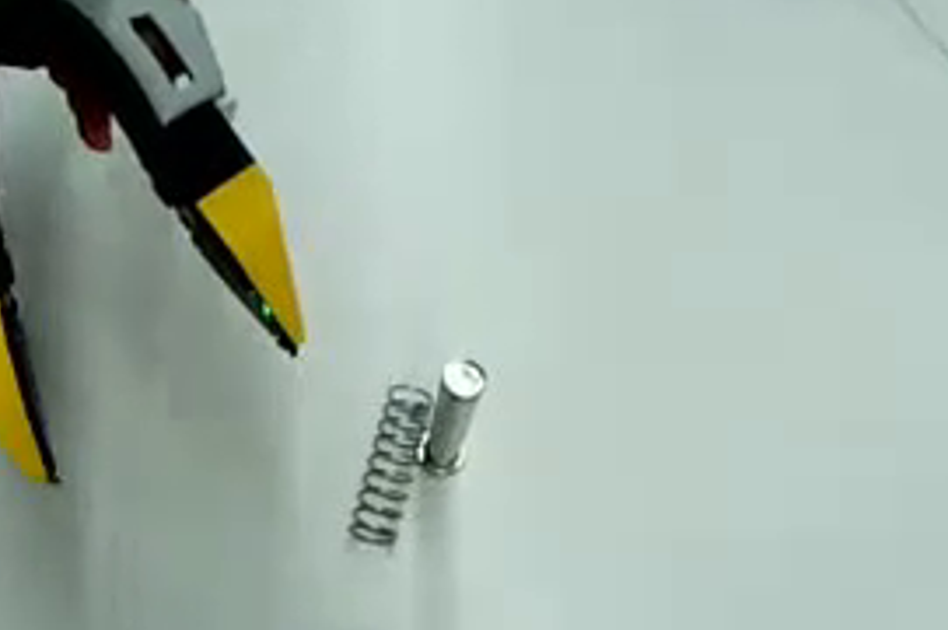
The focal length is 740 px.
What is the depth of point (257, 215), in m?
0.181
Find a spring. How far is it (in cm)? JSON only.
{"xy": [390, 474], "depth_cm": 23.3}
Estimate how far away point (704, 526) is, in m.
0.243
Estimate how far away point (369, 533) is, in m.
0.226
